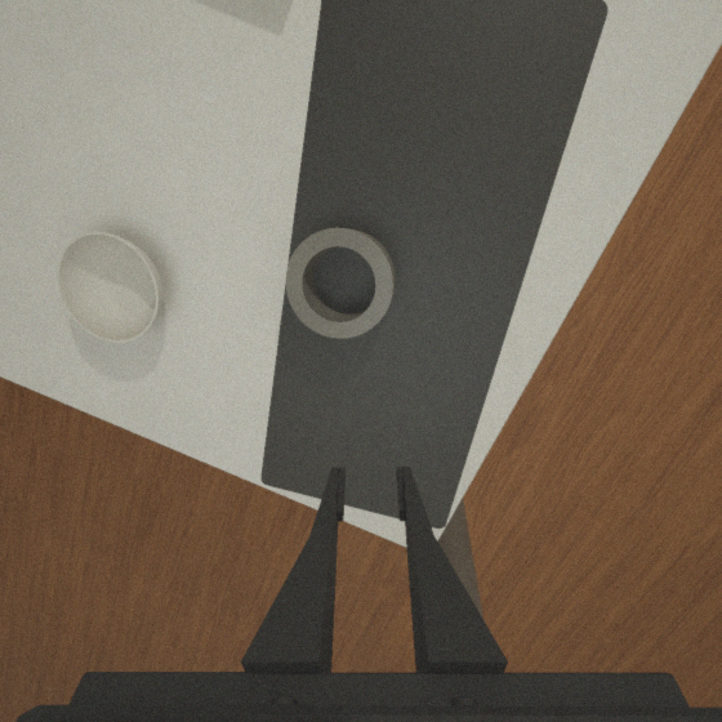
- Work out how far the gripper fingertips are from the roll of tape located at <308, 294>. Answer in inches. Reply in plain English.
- Distance from the fingertips to the roll of tape: 12.4in.
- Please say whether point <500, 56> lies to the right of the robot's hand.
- Yes.
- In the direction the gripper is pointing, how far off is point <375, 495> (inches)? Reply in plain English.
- In the pointing direction, the distance still to close between the jaws and point <375, 495> is 9.7in.
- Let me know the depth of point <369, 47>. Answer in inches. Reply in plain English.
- Relative to the camera, point <369, 47> sits at a depth of 14.9in.
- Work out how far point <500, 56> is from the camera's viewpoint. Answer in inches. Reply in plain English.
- The image puts point <500, 56> at a depth of 14.4in.
